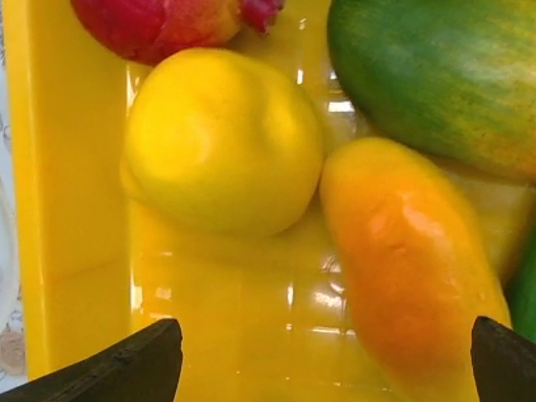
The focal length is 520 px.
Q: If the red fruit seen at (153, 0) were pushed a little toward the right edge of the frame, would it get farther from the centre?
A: No.
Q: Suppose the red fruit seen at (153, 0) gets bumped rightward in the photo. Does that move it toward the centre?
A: Yes.
